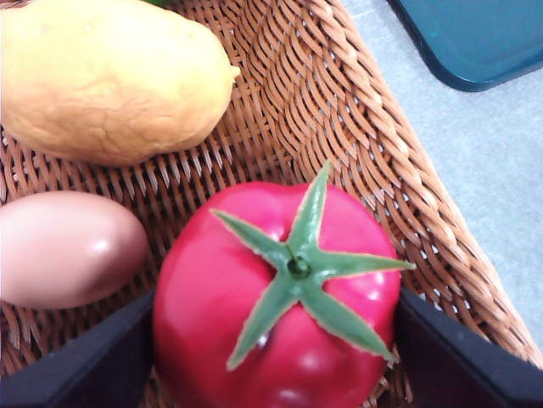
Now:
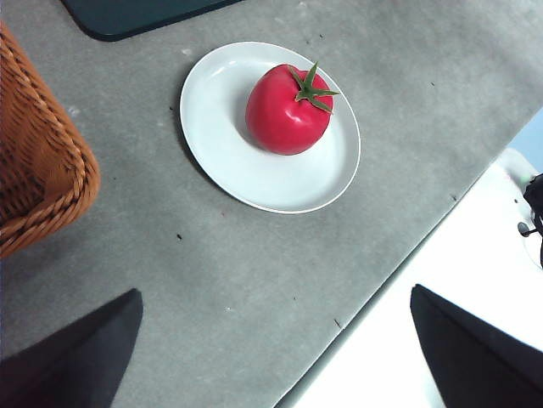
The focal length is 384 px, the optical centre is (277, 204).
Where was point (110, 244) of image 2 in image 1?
out of view
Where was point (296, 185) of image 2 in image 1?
out of view
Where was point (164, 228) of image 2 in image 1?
out of view
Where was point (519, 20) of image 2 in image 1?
out of view
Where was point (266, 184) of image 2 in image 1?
out of view
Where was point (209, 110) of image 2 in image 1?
out of view
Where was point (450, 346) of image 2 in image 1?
on the gripper
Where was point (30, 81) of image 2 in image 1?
[439, 208]
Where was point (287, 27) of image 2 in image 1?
out of view
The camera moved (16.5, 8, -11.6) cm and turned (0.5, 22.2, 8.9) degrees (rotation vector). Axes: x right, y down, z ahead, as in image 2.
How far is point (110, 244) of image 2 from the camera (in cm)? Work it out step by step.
In image 1: out of view, so can't triangulate
Depth by eye ≈ 30.0 cm
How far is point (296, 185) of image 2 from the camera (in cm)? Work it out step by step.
In image 1: out of view, so can't triangulate
Depth by eye ≈ 37.9 cm
